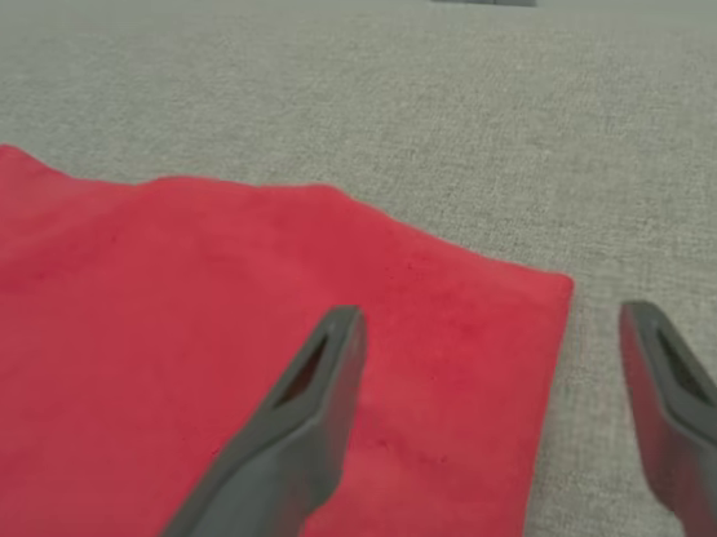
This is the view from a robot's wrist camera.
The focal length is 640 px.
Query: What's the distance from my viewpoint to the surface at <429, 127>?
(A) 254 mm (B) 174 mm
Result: A
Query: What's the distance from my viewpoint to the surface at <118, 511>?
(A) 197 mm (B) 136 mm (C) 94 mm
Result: B
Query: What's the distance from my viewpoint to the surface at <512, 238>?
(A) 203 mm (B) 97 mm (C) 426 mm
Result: A
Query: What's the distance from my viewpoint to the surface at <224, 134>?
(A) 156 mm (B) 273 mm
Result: B
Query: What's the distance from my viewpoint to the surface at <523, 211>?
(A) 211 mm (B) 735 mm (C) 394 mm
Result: A
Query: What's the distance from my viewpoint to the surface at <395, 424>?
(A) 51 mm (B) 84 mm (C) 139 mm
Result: C
